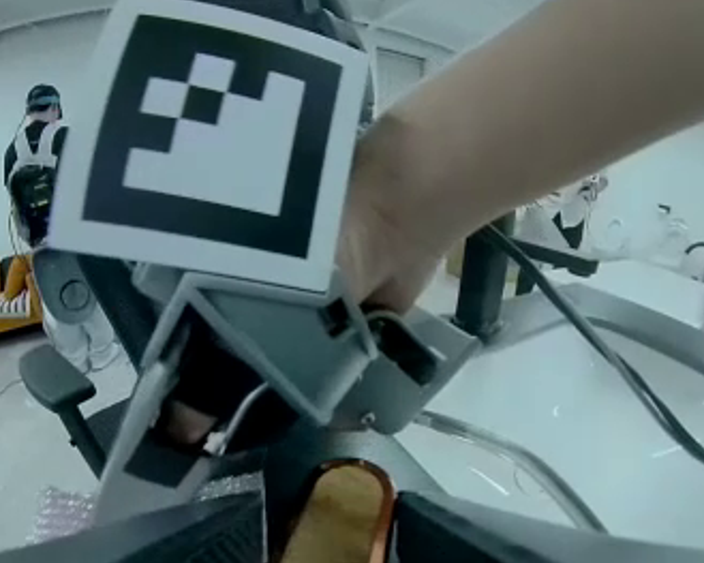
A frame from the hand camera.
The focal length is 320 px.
- Report the point-to-point distance between the spot at (298, 150) and the lid knob seen at (322, 538). I need it in meters. Roughly is fine. Format: JSON
- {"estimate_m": 0.11}
- Report the point-to-point distance between the spot at (281, 557) and the spot at (536, 343). I need it in meters. Roughly is fine. Format: JSON
- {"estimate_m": 0.42}
- Report the point-to-point distance between the spot at (227, 146) and the spot at (58, 208). I need it in meters. Roughly is fine. Format: JSON
- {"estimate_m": 0.05}
- Report the point-to-point distance between the spot at (178, 63) and the spot at (469, 315). I need it in meters. Roughly is fine. Format: JSON
- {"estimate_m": 0.39}
- Checking: how far is the spot at (58, 208) from my camera right now in meters? Roughly is fine. Format: JSON
- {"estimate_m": 0.07}
- Estimate the distance between the camera and the lid knob seen at (322, 538). I need it in meters. Roughly is fine. Format: JSON
- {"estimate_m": 0.06}
